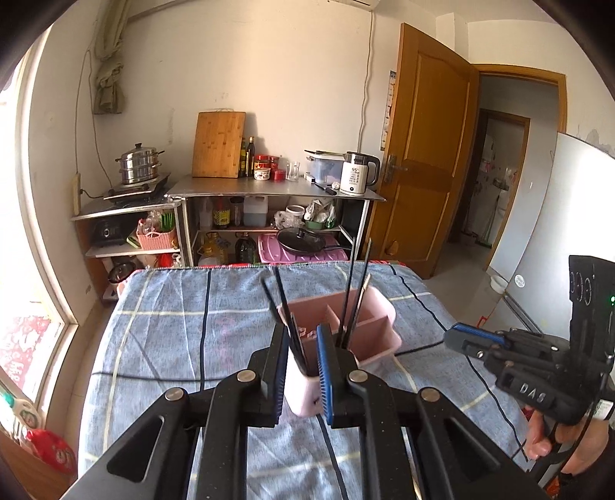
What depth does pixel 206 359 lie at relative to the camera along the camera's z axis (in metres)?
0.344

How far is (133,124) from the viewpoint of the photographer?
1.029 metres

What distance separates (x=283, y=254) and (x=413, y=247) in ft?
3.386

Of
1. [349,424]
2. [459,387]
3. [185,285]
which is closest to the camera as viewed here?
[349,424]

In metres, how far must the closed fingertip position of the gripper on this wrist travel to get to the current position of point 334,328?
0.184

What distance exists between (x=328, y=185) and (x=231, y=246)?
80.2 centimetres

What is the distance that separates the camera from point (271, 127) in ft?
4.369

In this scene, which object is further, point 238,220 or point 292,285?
point 238,220

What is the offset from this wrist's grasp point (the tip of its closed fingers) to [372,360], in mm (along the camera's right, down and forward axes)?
(82, 75, 133)

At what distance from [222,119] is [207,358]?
4.647ft

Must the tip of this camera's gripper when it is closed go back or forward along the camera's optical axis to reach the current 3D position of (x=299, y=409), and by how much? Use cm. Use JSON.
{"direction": "forward", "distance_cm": 15.1}

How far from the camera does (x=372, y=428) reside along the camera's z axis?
55mm

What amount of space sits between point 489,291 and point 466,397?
2.352m

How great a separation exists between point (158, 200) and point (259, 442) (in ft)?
3.843

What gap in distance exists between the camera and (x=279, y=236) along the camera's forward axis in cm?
142.8

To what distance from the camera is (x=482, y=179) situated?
255.2 cm

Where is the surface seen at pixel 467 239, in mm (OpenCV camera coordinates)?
(2433, -444, 2924)

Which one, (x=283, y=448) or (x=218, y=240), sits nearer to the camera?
(x=283, y=448)

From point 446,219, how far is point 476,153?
1701 mm

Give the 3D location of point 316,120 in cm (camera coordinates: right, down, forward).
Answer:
(7.6, -99.9, 136.8)

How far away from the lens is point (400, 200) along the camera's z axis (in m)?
1.450

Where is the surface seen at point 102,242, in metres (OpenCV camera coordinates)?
(-1.236, -0.166, 1.039)

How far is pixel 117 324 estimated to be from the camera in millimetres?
357

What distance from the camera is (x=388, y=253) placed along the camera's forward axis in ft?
5.521

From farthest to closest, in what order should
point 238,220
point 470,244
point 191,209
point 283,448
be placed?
point 470,244 > point 238,220 > point 191,209 > point 283,448

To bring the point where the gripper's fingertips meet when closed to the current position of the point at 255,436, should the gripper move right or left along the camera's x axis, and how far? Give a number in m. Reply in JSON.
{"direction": "left", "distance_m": 0.066}
